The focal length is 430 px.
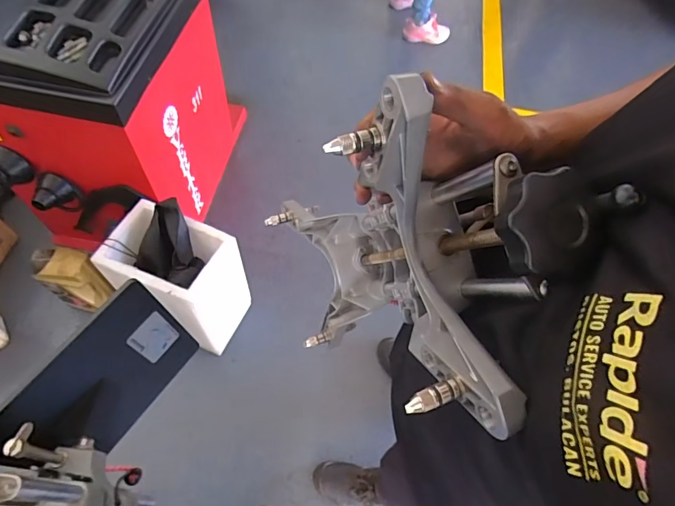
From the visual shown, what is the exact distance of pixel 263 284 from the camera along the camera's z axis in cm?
146.8

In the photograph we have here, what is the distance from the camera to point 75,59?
3.189 ft

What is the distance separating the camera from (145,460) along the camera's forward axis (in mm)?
1181

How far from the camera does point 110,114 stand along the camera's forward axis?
0.997 m

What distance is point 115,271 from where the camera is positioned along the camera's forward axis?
1057 mm

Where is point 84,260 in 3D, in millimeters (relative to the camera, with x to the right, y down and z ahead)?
(-719, 22, 1230)

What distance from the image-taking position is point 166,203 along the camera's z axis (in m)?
1.110

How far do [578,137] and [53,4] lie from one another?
119.2 cm

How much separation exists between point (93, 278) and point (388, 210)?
1097mm

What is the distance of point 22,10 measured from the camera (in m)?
1.008

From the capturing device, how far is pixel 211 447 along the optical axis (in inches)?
49.93

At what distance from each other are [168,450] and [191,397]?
153 millimetres

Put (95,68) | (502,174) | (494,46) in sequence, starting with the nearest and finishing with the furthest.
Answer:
(502,174), (95,68), (494,46)

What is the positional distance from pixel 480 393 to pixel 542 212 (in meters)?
0.125

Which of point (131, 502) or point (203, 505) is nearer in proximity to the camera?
point (131, 502)

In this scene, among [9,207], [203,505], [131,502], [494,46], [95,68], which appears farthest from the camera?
[494,46]

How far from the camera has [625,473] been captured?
0.602 feet

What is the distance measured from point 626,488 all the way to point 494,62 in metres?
2.646

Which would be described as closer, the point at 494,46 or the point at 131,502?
the point at 131,502

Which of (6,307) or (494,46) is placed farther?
(494,46)

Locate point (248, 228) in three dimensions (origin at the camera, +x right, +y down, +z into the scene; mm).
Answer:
(-395, -109, 1931)

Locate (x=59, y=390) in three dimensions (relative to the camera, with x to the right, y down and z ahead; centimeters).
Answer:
(-35.5, 17.6, 55.3)

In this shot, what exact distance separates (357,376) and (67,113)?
1.115 meters
